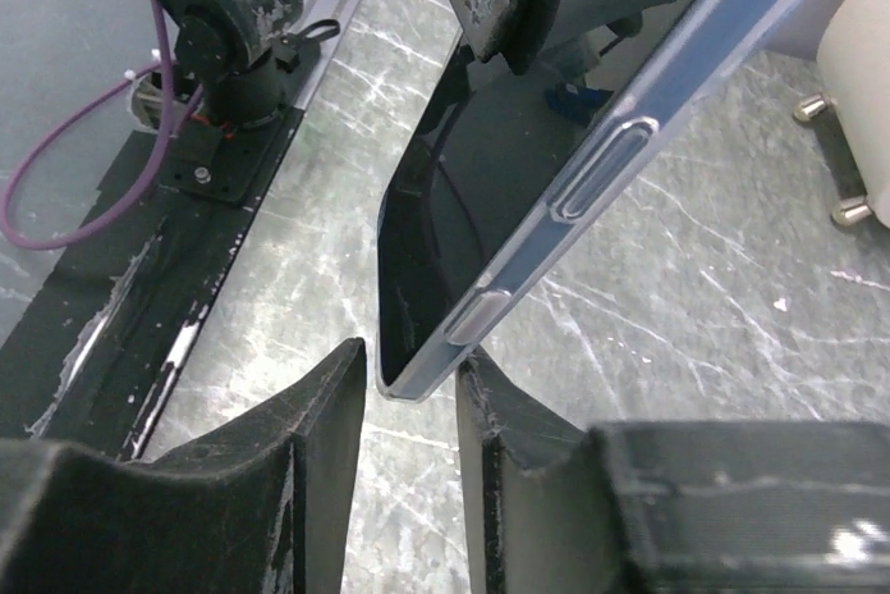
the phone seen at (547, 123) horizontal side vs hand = Right.
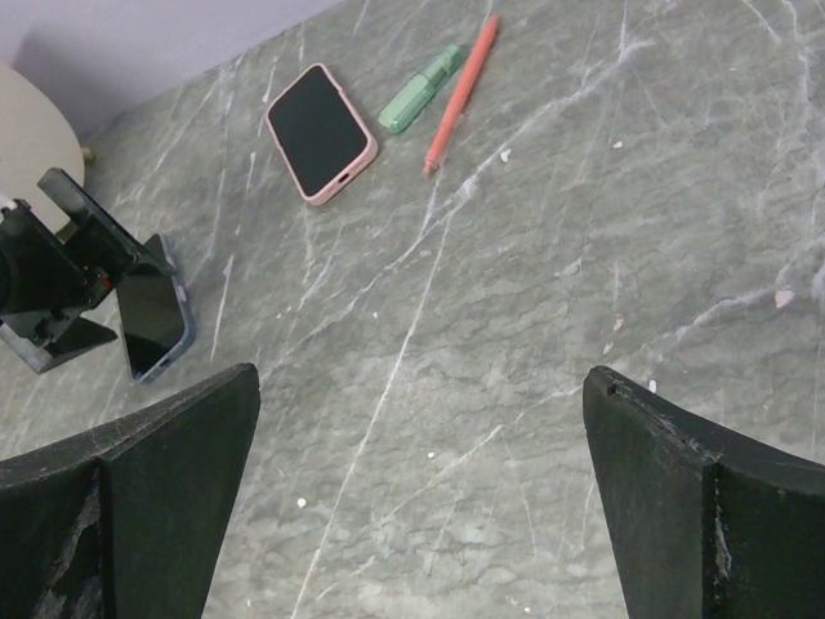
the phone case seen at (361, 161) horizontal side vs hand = Left.
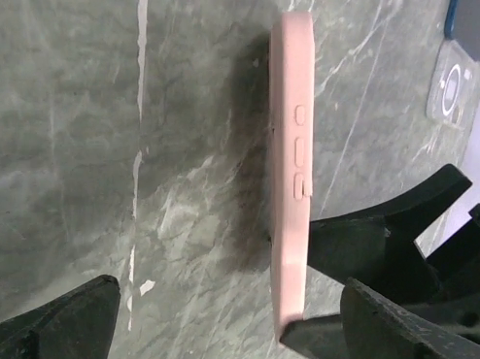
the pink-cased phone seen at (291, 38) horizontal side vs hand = Right.
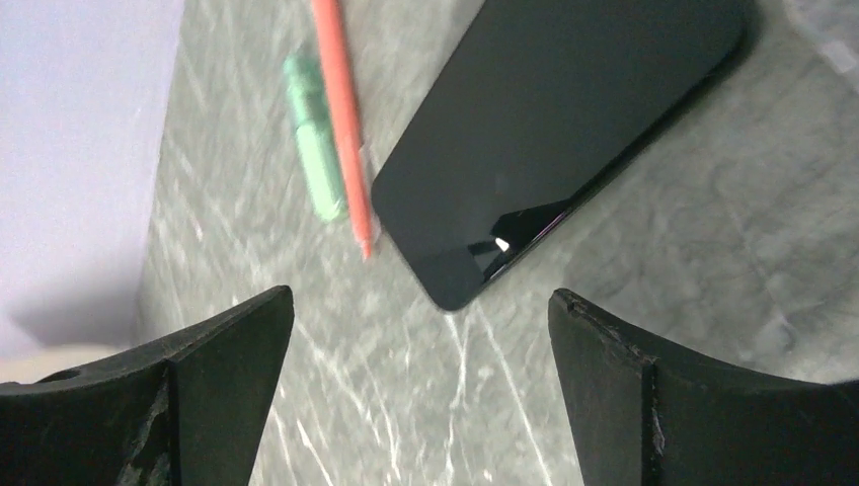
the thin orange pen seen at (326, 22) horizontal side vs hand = Left.
